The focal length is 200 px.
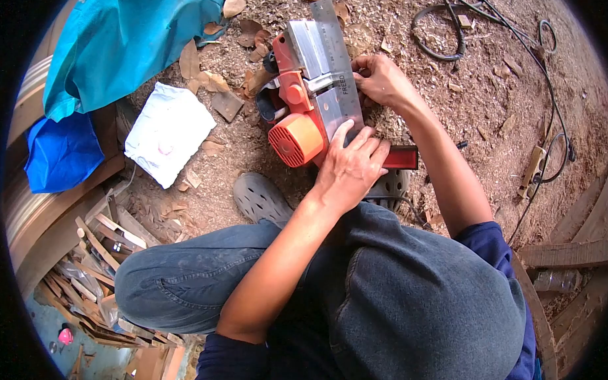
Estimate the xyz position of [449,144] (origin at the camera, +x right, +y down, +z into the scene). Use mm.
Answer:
(207, -66, 231)

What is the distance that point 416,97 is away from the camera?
0.24 meters

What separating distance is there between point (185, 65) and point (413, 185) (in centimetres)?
59.0

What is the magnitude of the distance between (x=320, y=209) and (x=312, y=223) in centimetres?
2.4

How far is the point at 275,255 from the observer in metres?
0.28

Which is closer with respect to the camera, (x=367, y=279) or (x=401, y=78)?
(x=367, y=279)

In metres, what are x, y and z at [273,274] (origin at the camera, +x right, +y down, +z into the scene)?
(-0.044, 0.117, 0.265)

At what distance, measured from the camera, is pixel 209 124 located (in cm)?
41.6

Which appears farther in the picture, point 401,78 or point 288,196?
point 288,196

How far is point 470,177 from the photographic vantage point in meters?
0.23

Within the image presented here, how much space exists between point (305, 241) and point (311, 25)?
0.32 meters

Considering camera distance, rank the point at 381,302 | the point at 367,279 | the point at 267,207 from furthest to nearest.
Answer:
the point at 267,207, the point at 367,279, the point at 381,302

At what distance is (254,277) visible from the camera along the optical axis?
264 millimetres

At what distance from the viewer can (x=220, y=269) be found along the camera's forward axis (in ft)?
1.03

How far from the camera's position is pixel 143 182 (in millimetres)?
582

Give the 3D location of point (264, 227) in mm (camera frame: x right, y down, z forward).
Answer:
(-84, 78, 416)

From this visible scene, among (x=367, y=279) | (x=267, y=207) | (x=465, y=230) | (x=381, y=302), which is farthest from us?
(x=267, y=207)

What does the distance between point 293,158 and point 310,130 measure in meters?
0.05

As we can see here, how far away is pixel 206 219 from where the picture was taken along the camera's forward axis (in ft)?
2.03

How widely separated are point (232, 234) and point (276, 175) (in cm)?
17.5

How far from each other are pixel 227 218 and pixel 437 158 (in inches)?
22.28

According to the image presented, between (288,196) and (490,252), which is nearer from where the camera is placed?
(490,252)

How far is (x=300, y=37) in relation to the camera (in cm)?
21.9
